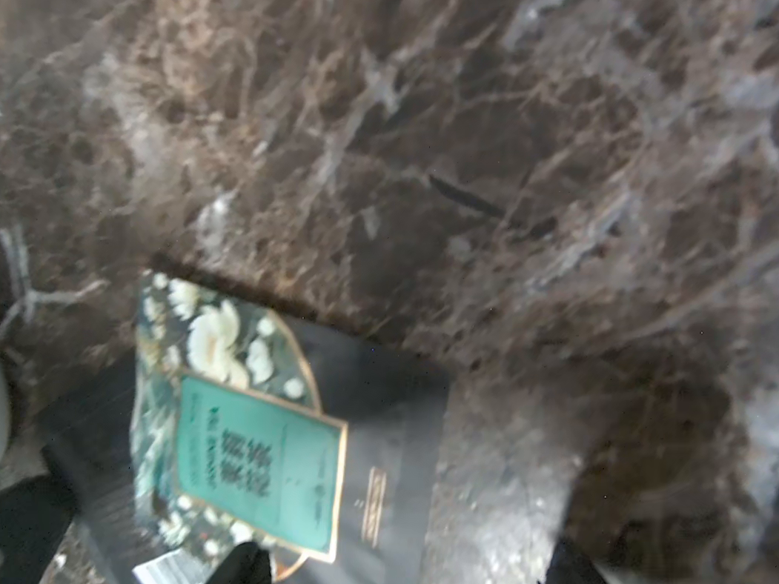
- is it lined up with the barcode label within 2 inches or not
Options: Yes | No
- No
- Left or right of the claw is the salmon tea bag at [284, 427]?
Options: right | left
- left
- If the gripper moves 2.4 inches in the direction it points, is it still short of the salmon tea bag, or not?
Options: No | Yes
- No
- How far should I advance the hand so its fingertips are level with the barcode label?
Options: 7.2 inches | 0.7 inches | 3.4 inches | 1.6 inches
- 1.6 inches
